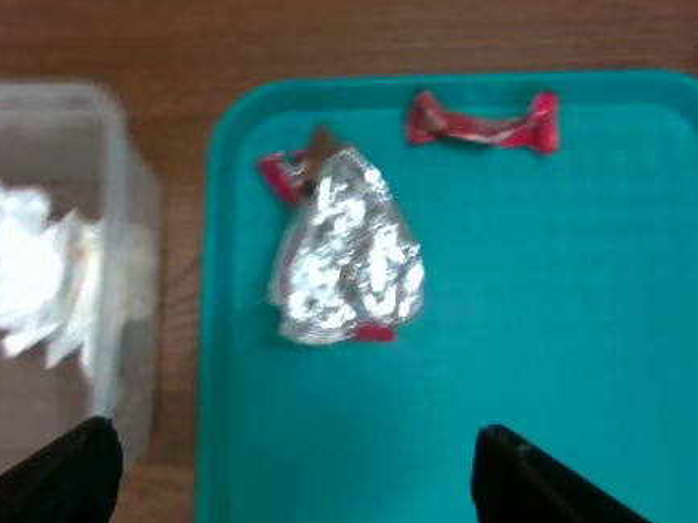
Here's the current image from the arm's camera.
What depth would a depth sensor at the camera report for the surface at (545, 413) (millimeters)? No need to be exact. About 292 millimeters
What's the camera depth reading for the surface at (541, 104) (millimeters)? No need to be exact. About 292 millimeters
Give me the depth of the surface at (7, 384). Give it in millimeters. No need to be exact. About 287 millimeters
Camera-to-surface at (325, 338) range (millimeters)? No need to be exact. About 272 millimeters
Range to the surface at (12, 207) (millimeters)? No need to be exact. About 254 millimeters
What's the range from the camera to the surface at (151, 261) (millimeters)? No need to be exact. About 281 millimeters
